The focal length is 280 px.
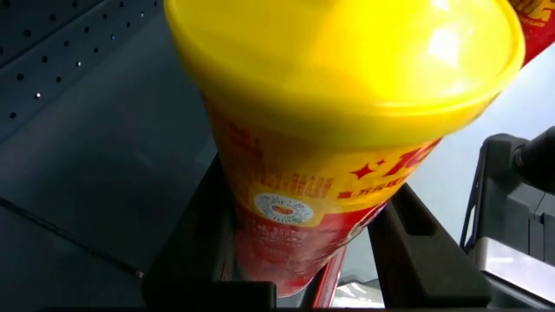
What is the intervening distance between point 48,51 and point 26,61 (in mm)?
22

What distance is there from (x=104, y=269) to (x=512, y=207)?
1.694 feet

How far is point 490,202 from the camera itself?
1.373 ft

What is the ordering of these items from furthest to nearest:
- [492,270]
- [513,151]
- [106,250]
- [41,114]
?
[513,151], [492,270], [41,114], [106,250]

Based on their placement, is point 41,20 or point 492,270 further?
point 492,270

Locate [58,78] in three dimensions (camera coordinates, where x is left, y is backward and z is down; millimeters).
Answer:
(212, -274, -82)

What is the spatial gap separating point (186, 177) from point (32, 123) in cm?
15.1

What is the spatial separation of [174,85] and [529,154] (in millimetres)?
503

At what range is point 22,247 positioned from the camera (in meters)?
0.213

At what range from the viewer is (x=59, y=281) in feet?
0.675

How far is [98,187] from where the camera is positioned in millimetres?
242

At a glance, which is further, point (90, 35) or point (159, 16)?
point (159, 16)

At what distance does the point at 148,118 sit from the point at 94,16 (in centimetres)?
11.7

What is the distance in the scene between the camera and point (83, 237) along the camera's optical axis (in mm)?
222

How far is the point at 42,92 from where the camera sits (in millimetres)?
262

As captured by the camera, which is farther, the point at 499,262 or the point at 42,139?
the point at 499,262

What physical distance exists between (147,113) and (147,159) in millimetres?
54

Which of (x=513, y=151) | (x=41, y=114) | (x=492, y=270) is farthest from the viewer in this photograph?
(x=513, y=151)

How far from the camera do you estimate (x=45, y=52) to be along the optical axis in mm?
251

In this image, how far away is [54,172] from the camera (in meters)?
0.243

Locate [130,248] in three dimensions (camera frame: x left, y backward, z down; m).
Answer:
(0.115, -0.223, 0.068)

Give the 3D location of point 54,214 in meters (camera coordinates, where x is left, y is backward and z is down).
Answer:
(0.178, -0.226, 0.042)

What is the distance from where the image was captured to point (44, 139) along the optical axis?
25.6 cm
